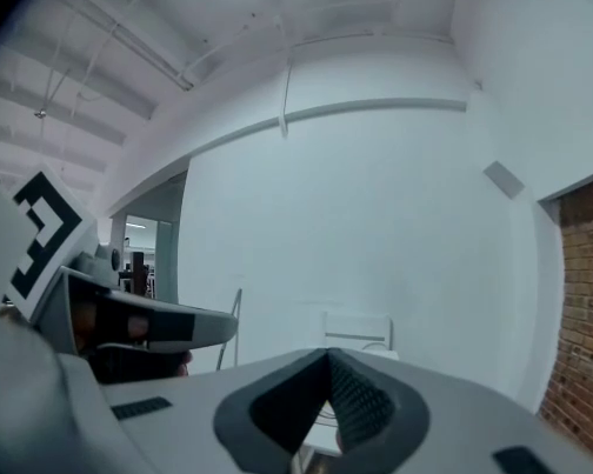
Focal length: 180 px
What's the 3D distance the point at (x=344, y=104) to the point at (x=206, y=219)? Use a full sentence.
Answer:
The Euclidean distance from the point at (x=344, y=104) to the point at (x=206, y=219) measures 124.7 centimetres.
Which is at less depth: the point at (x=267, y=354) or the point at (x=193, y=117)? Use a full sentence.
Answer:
Weighing the point at (x=267, y=354) against the point at (x=193, y=117) for camera distance, the nearer is the point at (x=267, y=354).
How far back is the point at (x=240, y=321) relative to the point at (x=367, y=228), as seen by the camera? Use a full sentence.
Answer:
Behind the point at (x=367, y=228), at a greater camera distance, sits the point at (x=240, y=321), by 22.2 centimetres.
